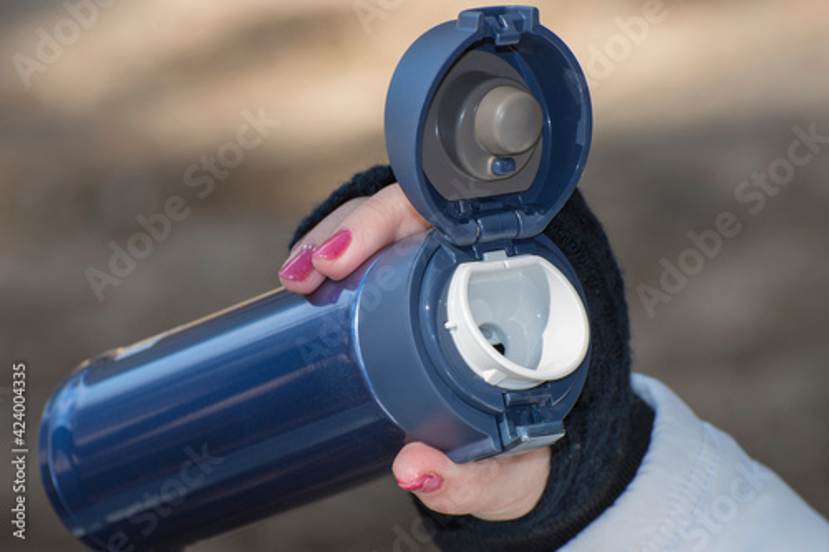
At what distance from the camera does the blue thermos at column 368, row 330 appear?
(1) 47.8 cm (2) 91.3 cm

(1)

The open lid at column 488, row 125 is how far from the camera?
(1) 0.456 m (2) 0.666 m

(1)

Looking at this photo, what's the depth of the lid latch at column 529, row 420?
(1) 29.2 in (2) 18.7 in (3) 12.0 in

(2)

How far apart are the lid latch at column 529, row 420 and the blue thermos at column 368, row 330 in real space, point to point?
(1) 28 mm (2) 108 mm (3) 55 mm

(3)

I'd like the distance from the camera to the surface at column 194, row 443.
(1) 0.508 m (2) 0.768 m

(1)

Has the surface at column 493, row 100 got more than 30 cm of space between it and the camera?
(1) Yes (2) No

(1)

